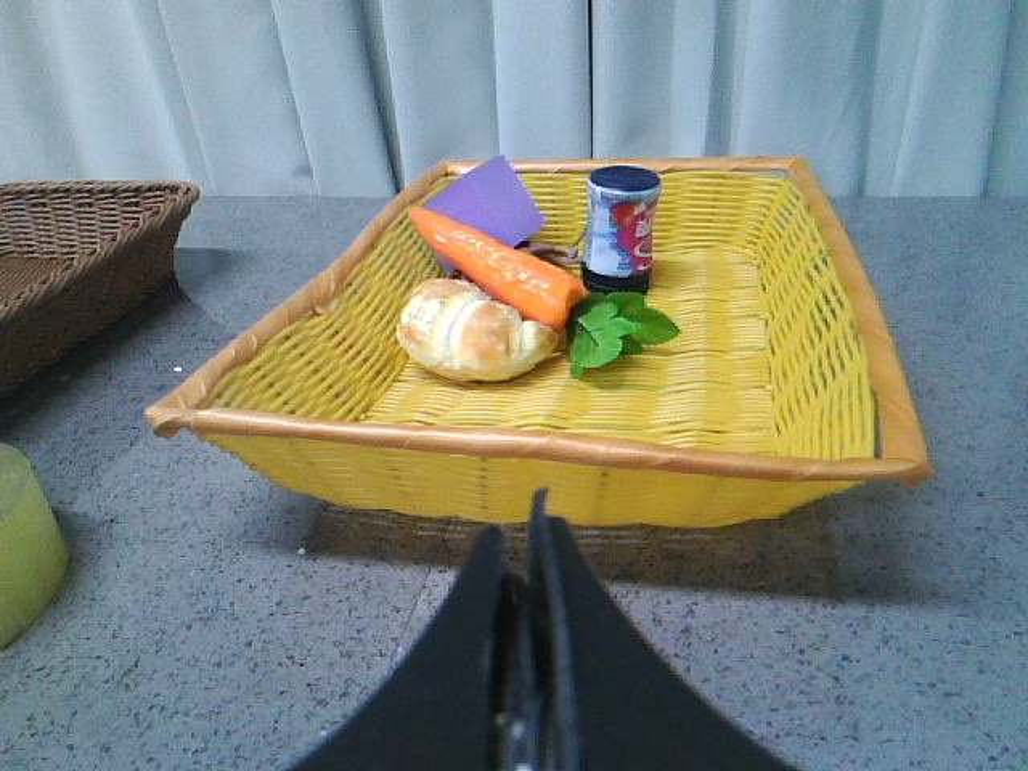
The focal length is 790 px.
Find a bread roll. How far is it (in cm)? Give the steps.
Position in the image: (466, 336)
Endpoints: (409, 302), (527, 370)
Apparent size = √((527 − 409)² + (370 − 302)²) = 136 px
Actual size ≈ 7.8 cm
Depth = focal length × actual size ÷ apparent size = 790 × 7.8 ÷ 136 = 45.3 cm
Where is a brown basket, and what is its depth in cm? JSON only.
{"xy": [93, 224], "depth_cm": 65.1}
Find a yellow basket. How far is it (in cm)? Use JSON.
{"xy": [776, 405], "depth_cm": 41.0}
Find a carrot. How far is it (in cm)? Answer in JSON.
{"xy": [543, 293], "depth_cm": 46.6}
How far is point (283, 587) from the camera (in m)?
0.341
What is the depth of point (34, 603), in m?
0.334
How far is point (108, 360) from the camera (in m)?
0.530
